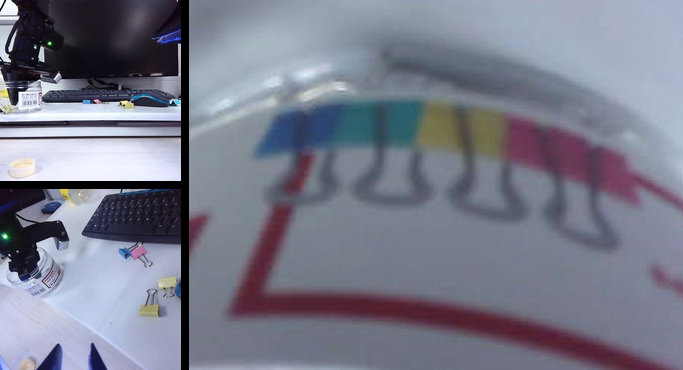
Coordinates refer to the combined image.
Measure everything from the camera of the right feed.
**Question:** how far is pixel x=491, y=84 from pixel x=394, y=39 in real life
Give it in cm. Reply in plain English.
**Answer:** Approximately 1.3 cm.

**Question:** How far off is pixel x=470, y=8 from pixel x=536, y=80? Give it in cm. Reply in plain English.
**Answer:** Just about 1.2 cm.

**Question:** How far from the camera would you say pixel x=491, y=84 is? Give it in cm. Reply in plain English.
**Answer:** Looks like 8.2 cm.

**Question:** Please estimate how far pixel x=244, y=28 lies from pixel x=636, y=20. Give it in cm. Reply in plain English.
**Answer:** 4.6 cm

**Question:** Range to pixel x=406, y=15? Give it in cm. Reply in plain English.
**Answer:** Looks like 7.6 cm.

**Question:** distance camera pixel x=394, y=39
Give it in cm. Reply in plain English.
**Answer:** That's 7.8 cm.

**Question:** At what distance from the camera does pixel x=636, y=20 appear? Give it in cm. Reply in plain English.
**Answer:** Roughly 7.5 cm from the viewpoint.

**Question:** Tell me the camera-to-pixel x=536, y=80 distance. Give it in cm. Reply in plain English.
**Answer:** Around 8.1 cm.

